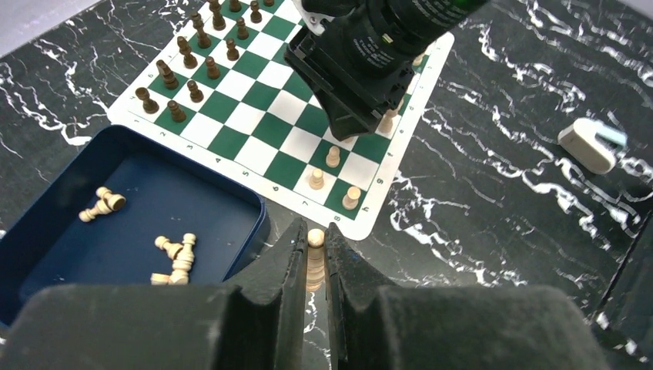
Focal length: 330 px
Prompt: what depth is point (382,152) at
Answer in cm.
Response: About 39cm.

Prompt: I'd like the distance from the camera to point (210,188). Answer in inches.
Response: Around 14in.

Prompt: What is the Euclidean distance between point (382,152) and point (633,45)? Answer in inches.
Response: Roughly 17in in a straight line.

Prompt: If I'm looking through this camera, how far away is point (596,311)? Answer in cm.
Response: Point (596,311) sits about 33cm away.

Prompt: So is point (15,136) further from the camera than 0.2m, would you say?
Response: Yes.

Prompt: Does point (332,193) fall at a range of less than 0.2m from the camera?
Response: No.

